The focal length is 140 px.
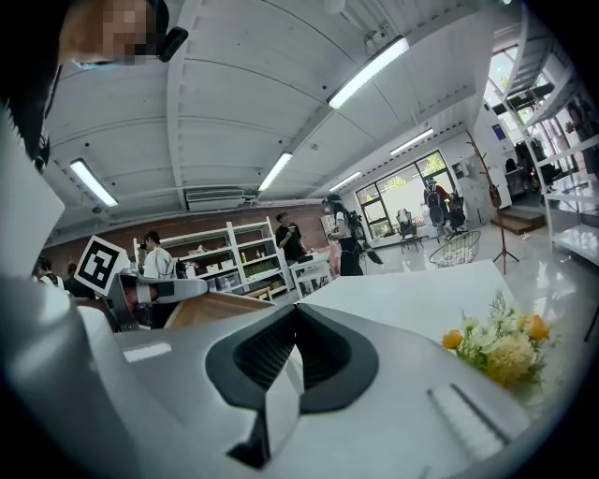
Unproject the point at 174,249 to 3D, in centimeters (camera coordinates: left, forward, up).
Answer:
(288.1, 272.8, -32.4)

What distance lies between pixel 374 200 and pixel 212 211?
510.8 centimetres

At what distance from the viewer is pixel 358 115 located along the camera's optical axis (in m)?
1.96

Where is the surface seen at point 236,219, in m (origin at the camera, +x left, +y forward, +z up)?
(1.671, 3.727, 0.448)

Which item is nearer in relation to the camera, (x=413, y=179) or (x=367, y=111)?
(x=367, y=111)

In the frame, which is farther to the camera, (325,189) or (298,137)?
(325,189)

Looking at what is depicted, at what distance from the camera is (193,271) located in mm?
2431

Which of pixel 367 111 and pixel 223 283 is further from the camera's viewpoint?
pixel 223 283

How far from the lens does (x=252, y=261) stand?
3.12m

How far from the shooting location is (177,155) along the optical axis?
1.58m

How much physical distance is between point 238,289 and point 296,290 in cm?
132.6

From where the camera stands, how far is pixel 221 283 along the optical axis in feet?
9.08

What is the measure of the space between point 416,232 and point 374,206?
1.94 m

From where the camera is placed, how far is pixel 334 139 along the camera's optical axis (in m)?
2.57

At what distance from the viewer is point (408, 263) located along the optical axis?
2548 mm

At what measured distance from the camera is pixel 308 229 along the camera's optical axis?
495.1cm

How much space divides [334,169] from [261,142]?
8.072ft
